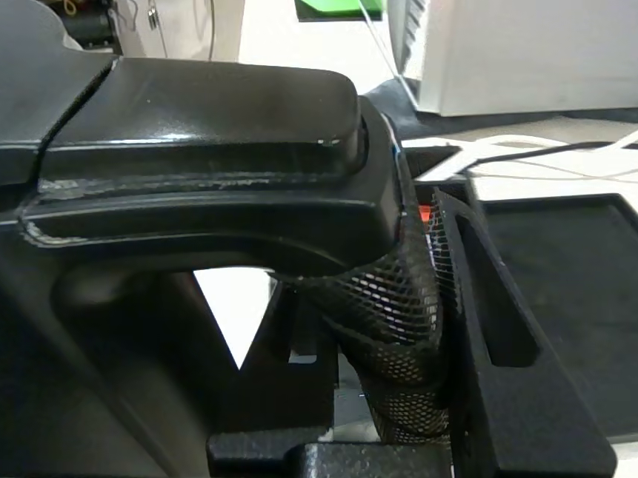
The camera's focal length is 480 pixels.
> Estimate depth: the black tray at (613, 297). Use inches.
14.8 inches
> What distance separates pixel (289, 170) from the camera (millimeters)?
65 millimeters
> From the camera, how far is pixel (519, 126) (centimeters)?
57.5 centimeters
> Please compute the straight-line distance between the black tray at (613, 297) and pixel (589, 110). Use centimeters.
32.1 centimeters
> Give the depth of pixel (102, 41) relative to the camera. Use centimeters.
132.7 centimeters
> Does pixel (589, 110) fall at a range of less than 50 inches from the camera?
Yes
